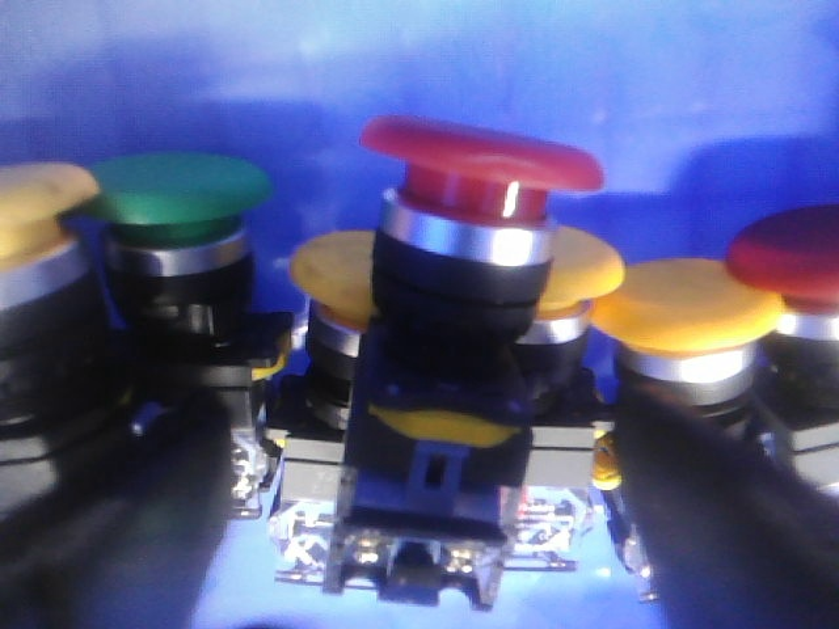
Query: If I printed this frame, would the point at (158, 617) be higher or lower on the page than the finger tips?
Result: lower
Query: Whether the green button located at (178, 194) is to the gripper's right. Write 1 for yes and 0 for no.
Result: 0
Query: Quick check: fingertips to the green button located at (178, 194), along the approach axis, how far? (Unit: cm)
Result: 1.5cm
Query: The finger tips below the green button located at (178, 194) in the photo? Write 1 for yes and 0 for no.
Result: 1
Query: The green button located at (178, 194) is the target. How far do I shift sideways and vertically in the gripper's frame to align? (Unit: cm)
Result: left by 4.2cm / up by 4.7cm
